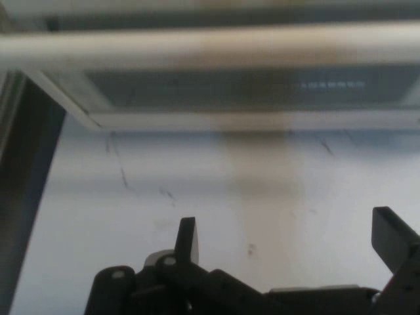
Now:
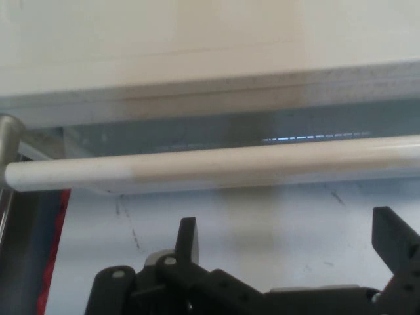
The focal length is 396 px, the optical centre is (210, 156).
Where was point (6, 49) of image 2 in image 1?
out of view
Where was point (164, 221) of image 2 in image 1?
[153, 161]
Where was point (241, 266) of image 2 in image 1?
[226, 208]
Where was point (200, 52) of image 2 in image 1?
out of view
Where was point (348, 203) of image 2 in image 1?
[337, 153]
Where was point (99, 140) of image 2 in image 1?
hidden
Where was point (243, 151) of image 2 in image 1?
[220, 36]
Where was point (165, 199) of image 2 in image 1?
[155, 141]
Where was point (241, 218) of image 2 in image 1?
[230, 162]
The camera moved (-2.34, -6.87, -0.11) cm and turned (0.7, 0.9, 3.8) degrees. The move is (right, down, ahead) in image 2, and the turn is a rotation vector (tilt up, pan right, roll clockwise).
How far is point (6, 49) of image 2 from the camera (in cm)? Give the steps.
Same point in image 1: out of view, so can't triangulate
Depth ≈ 26.8 cm
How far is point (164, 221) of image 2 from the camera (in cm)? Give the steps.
Same point in image 1: (153, 161)
Lens distortion: small
Corrected for the turn = (153, 161) rotated by (-0.7, -0.9, -3.8) degrees = (147, 170)
Shift in y = 170 - 221 = -51 px
Pixels from centre = 170 - 156 = 14 px
Depth = (focal length · move down - pixels from centre · move ahead) / shift = (396 · (-6.87) - 14 · (-0.11)) / (-51) = (-2720.52 - (-1.54)) / (-51) = -2718.98 / (-51) = 53.3 cm
